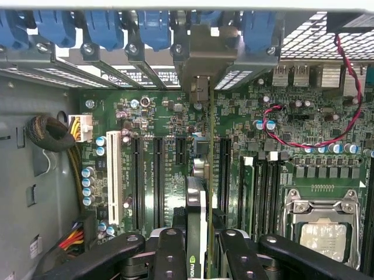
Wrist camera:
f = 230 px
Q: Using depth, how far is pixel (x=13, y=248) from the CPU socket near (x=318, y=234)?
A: About 24.9 cm
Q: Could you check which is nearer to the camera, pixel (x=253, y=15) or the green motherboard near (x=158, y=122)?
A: Pixel (x=253, y=15)
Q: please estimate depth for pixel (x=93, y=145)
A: About 21.7 cm
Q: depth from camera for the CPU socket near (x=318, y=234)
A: About 21.8 cm
